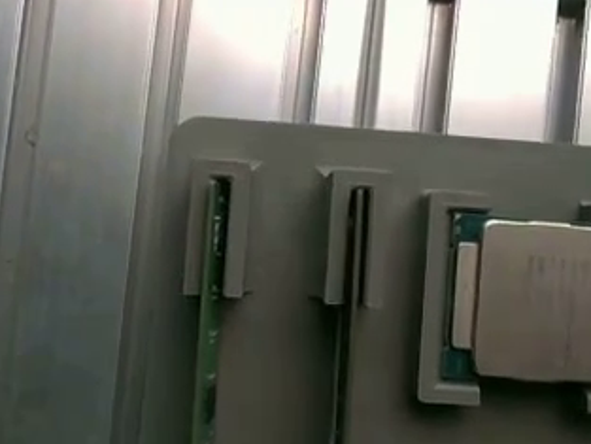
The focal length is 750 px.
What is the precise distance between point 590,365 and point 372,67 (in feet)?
0.343

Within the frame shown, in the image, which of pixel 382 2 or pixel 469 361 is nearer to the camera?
pixel 469 361

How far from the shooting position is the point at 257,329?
212 mm

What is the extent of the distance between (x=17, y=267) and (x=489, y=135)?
145 millimetres

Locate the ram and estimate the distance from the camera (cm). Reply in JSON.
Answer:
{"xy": [338, 331], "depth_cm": 20.0}

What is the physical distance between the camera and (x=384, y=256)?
0.637ft

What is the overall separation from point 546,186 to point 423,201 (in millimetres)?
38

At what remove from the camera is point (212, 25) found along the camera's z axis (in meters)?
0.221

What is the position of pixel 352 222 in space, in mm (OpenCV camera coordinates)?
(14, 0, 193)

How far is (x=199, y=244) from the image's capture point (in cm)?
19.2

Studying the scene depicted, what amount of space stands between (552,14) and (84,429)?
0.613ft

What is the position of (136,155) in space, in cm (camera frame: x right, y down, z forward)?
(-4.7, -1.9, 21.8)

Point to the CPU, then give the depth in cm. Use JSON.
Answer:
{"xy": [542, 299], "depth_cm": 20.3}

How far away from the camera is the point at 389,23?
22.5 cm

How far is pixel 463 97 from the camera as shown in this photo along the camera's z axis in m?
0.225

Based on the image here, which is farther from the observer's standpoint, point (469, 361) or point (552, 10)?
point (552, 10)

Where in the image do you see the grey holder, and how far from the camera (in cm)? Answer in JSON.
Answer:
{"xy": [276, 390], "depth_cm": 21.1}

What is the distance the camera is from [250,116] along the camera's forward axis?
0.722ft

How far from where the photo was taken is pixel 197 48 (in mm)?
220
